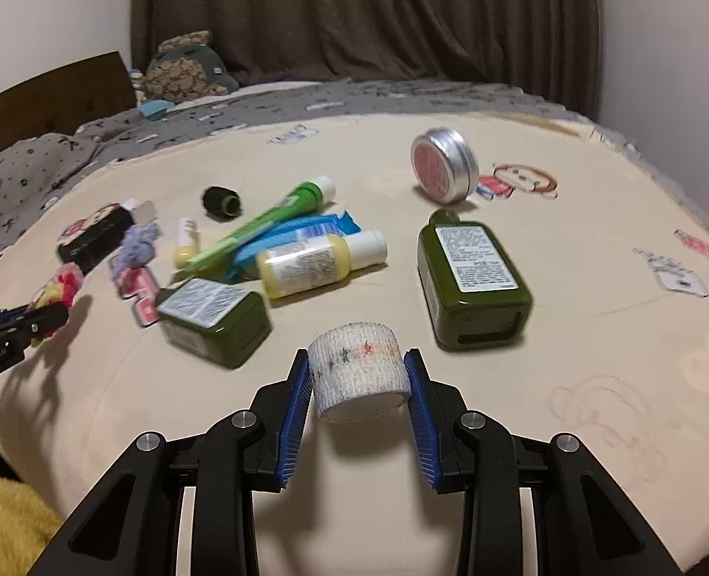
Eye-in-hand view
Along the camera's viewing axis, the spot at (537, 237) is 23.0cm out.
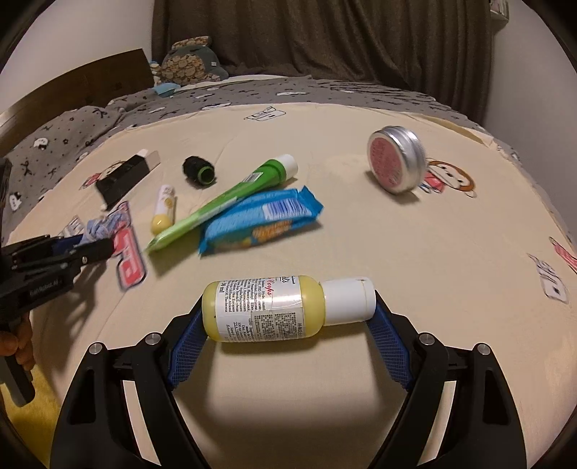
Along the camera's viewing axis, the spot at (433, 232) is 16.6cm out.
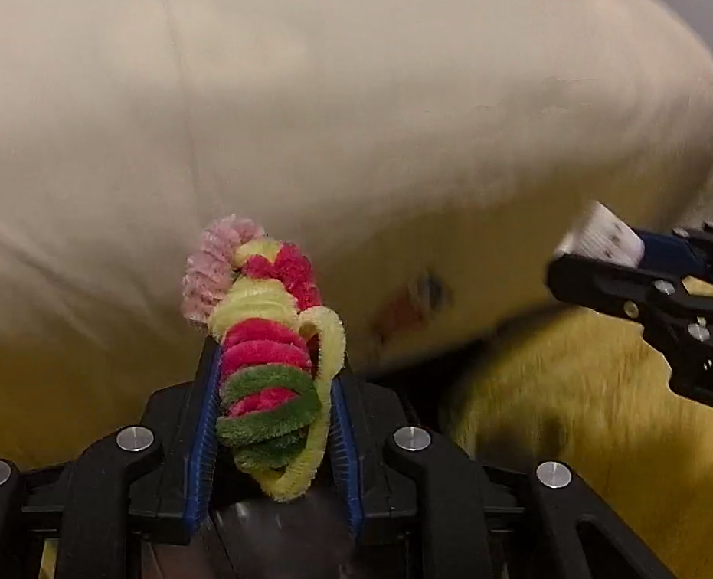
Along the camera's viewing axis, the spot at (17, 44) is 13.5cm out.
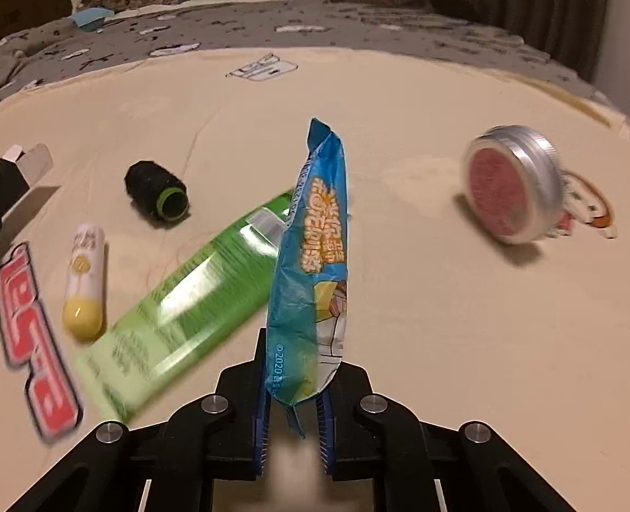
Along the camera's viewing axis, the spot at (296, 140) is 25.2cm out.
